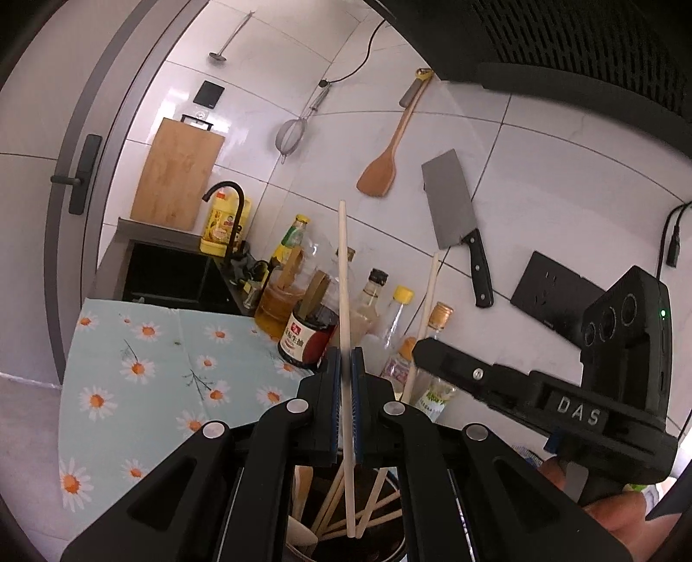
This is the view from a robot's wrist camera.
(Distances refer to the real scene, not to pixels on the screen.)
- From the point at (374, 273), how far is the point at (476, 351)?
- About 22.1 cm.
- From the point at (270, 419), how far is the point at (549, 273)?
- About 39.7 cm.
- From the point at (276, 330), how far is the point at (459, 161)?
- About 53.1 cm.
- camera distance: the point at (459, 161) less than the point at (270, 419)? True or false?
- False.
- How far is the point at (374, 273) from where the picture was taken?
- About 47.1 cm from the camera.
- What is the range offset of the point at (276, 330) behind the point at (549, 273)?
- 29.2 cm more distance.
